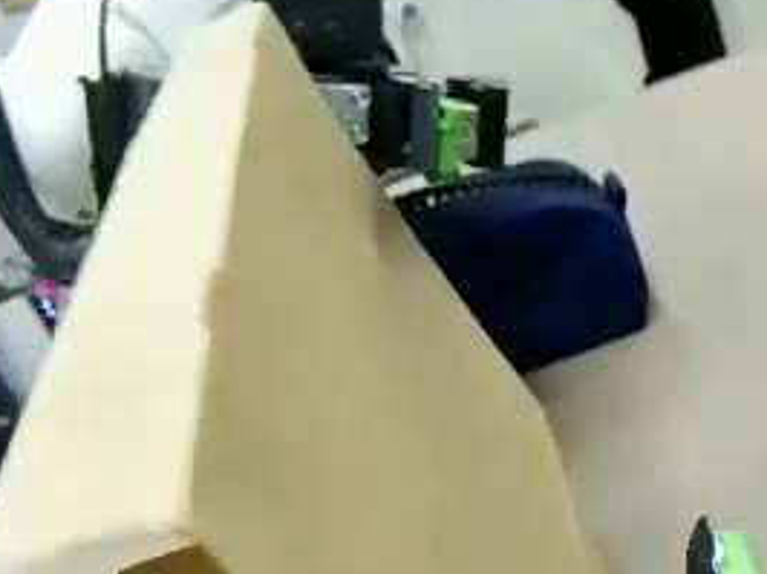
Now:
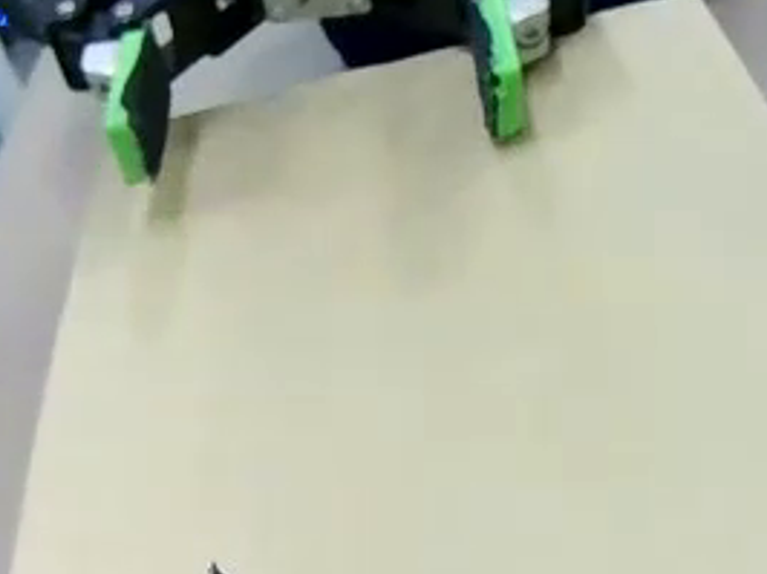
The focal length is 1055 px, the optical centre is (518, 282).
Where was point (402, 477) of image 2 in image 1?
out of view
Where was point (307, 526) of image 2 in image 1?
out of view
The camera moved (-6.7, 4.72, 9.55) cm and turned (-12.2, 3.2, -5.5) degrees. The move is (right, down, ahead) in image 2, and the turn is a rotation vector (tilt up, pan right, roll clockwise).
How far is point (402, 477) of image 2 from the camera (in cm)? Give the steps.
Same point in image 1: out of view, so can't triangulate
Depth ~ 19.1 cm
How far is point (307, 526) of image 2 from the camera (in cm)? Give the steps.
Same point in image 1: out of view, so can't triangulate
Depth ~ 18.6 cm
